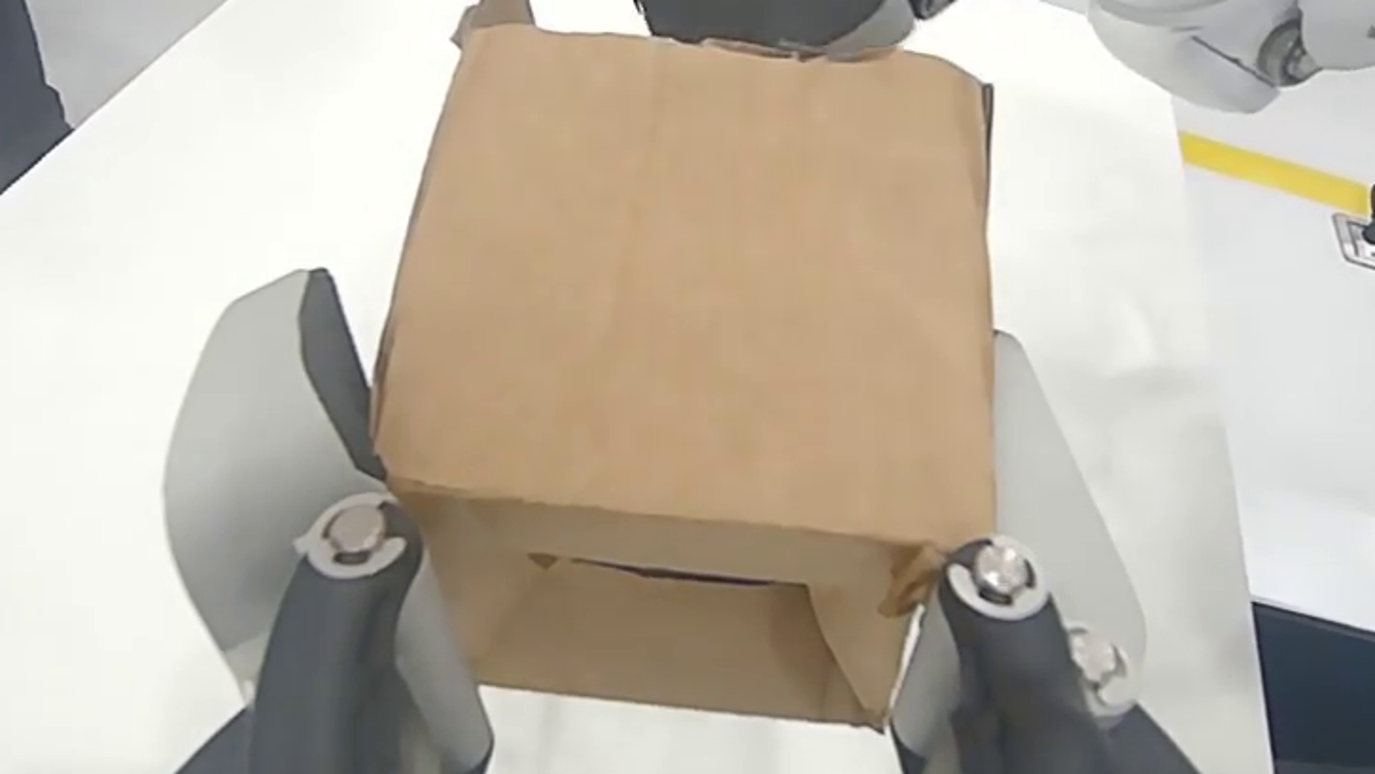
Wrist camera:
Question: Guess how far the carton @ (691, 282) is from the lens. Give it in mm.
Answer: The depth is 111 mm.

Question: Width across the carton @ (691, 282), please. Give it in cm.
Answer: It's about 7.2 cm across.

